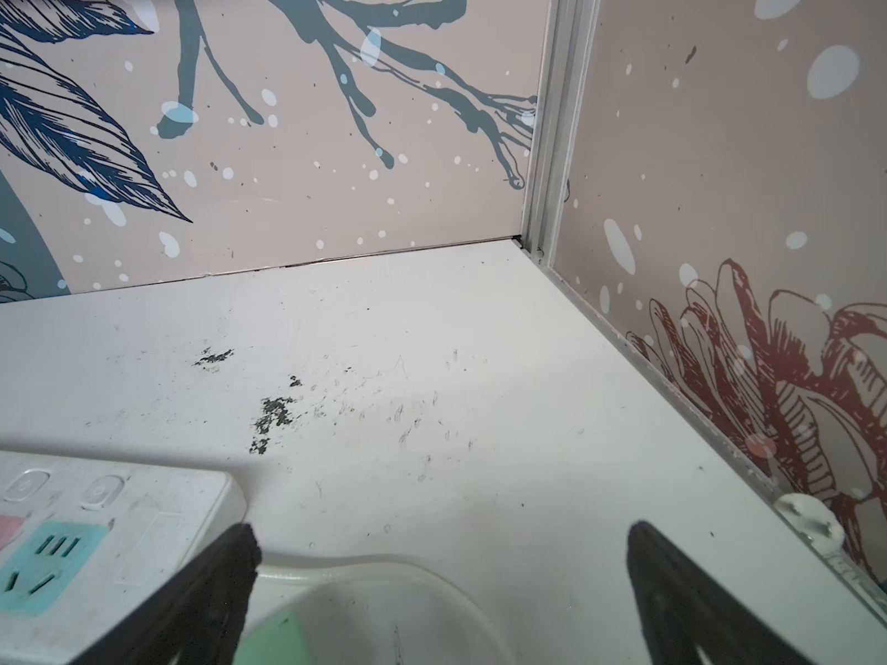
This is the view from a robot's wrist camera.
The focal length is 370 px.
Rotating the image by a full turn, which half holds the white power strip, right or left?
left

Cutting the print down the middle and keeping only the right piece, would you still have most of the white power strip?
no

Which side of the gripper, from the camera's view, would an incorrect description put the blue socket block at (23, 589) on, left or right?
right

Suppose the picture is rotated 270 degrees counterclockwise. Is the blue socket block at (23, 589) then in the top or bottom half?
top

